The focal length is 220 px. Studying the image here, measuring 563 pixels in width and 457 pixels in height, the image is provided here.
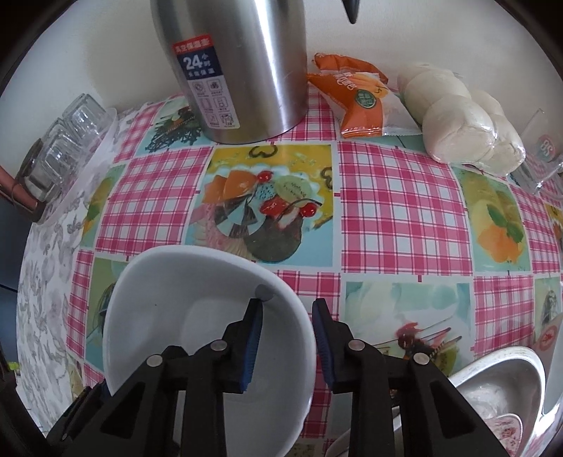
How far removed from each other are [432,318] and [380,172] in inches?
5.01

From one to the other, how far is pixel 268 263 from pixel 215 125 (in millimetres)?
139

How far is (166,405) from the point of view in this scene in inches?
1.91

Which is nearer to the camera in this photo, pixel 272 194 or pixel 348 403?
pixel 348 403

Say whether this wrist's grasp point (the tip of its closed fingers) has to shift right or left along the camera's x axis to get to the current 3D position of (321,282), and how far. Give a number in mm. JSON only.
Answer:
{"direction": "right", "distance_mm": 23}

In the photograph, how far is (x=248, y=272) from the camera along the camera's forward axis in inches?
3.35

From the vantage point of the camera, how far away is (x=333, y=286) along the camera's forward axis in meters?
0.142

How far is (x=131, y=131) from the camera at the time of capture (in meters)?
0.232

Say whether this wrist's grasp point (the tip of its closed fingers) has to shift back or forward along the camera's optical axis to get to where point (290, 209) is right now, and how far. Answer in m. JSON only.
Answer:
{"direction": "forward", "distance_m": 0.034}

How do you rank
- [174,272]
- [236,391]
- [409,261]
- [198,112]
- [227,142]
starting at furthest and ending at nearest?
[227,142] > [198,112] > [409,261] > [174,272] > [236,391]

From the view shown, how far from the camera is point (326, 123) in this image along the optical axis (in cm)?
19.4

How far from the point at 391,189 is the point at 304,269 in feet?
0.328

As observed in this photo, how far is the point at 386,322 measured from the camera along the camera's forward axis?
131mm

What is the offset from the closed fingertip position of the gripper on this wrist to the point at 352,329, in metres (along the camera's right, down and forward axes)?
(0.044, 0.018, 0.002)

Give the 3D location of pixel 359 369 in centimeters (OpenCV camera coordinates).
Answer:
(2.6, 4.3, 6.4)

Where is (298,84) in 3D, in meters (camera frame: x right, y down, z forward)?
(0.012, -0.152, 0.159)

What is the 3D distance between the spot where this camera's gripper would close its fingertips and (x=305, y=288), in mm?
21

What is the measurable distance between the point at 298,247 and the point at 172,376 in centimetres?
11.6

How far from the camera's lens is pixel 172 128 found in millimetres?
218

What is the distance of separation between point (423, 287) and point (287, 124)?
0.188 m

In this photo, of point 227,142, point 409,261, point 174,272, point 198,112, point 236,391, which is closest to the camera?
point 236,391

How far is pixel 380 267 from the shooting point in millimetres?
143

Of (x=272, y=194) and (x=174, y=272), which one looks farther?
(x=272, y=194)

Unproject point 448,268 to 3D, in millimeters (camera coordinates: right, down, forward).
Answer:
(130, 16, 137)

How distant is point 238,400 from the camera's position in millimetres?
119

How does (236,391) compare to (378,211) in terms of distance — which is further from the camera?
(378,211)

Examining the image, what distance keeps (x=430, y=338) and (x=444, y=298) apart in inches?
1.30
